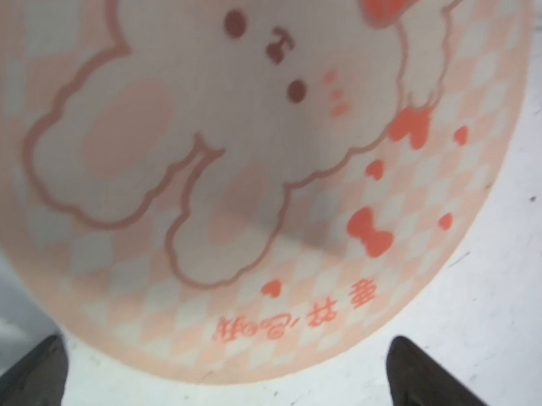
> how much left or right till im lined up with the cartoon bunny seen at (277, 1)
Right: 1.2 cm.
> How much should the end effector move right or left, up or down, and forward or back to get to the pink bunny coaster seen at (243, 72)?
Right: 0.3 cm, then up: 7.2 cm, then forward: 2.7 cm.
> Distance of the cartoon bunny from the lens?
~8.4 cm.
